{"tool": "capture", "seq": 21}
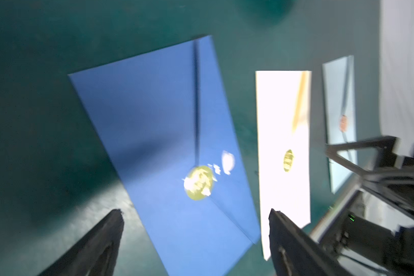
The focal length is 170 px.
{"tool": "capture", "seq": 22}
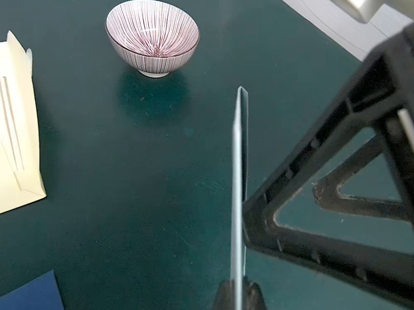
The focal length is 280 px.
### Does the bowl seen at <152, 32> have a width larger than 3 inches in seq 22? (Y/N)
Y.

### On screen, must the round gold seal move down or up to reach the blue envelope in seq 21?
Up.

